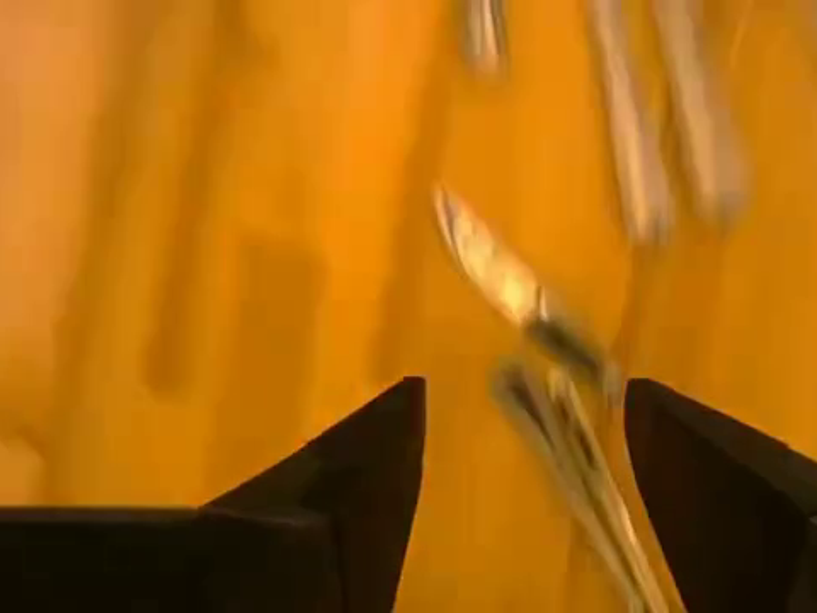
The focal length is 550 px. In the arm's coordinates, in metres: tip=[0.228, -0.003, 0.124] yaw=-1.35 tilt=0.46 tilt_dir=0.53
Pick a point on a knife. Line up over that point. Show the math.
Knife: at (504, 280)
Going straight down, the gripper lands at: (533, 382)
Offset right in the picture ≈ -0.012 m
Offset up in the picture ≈ 0.046 m
Picture right, in the arm's axes = (cos(yaw), sin(yaw)) = (cos(-1.35), sin(-1.35)) = (0.219, -0.976)
Picture up, in the arm's axes = (-sin(yaw), cos(yaw)) = (0.976, 0.219)
Move = offset right × picture right + offset up × picture up = -0.012 × (0.219, -0.976) + 0.046 × (0.976, 0.219) = (0.042, 0.022) m
Goal = tip + move = (0.228, -0.003) + (0.042, 0.022) = (0.270, 0.019) m
Length of the move = √(0.042² + 0.022²) = 0.047 m
Lined up before moving (within 0.02 m)? 0.047 ≥ 0.02, so no
